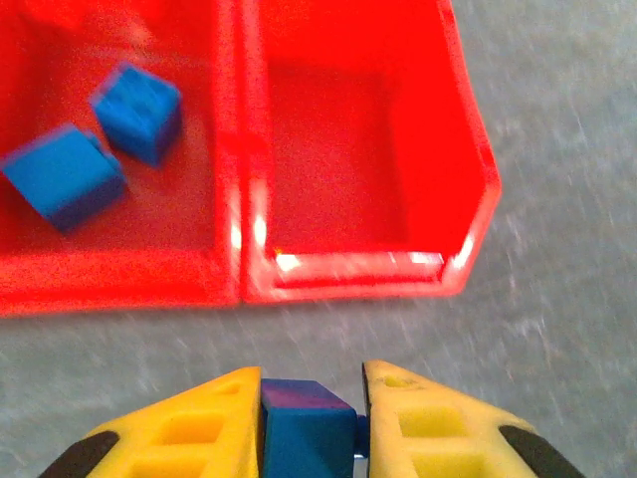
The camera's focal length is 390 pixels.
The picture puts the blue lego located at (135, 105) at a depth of 20 centimetres.
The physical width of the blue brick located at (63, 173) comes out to 4 centimetres.
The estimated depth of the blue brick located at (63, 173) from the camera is 18 centimetres.
